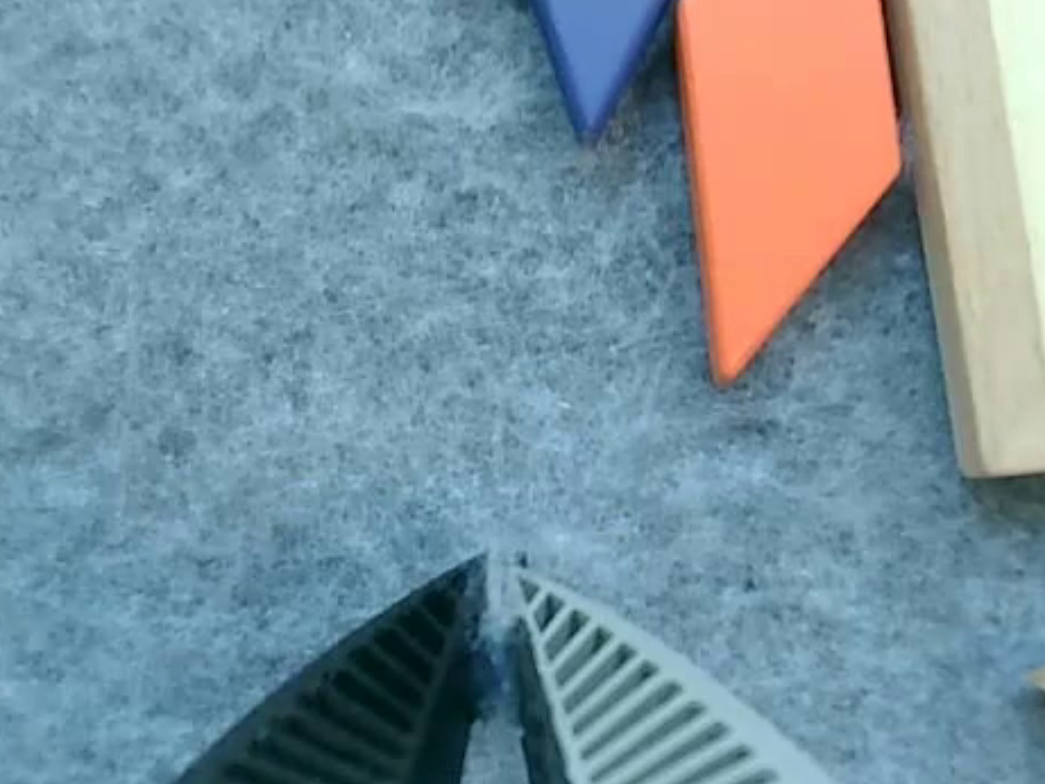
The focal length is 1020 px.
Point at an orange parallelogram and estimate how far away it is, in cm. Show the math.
Pixel: (789, 114)
Endpoints: (686, 142), (896, 120)
Size in pixels = √((896 − 686)² + (142 − 120)²) = 211 px
Physical size ≈ 2.5 cm
Depth = focal length × physical size ÷ size in pixels = 1020 × 2.5 ÷ 211 = 12.1 cm
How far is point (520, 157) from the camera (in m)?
0.134
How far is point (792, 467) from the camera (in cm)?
12.9
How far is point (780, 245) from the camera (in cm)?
12.3
